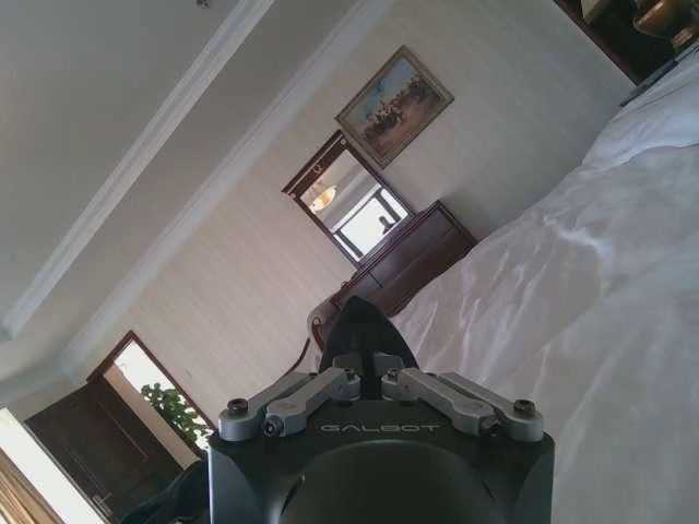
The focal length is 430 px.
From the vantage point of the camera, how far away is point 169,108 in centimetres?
282.6

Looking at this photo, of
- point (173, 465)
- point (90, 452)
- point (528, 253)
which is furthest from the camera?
point (173, 465)

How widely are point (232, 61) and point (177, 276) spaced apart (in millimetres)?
2147

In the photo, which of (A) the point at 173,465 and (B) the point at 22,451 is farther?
(A) the point at 173,465

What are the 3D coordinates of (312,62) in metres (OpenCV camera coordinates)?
(-0.260, -1.658, 3.474)

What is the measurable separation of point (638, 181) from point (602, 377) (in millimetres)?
520

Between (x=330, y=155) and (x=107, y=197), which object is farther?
(x=330, y=155)

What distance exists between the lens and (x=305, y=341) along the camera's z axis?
154.10 inches

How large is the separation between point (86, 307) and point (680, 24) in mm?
4740

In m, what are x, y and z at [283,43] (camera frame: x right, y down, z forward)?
(-0.439, -1.597, 3.047)

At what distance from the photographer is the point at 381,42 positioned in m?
3.375

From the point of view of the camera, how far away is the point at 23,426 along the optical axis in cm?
378.9

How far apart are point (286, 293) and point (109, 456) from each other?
92.19 inches

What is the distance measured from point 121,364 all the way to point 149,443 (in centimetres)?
88.0

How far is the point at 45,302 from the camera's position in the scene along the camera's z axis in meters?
3.449

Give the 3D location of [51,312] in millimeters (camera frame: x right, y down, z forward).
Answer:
(-2533, 409, 3667)

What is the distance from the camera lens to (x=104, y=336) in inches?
174.29

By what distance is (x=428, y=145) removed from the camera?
3.420 metres

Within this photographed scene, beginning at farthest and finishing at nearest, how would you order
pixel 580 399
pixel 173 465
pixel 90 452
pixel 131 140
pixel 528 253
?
pixel 173 465
pixel 90 452
pixel 131 140
pixel 528 253
pixel 580 399

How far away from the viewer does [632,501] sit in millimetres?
291

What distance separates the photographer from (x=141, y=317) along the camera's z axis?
4.289m

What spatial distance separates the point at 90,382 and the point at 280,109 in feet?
11.267

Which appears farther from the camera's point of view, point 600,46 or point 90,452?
point 90,452
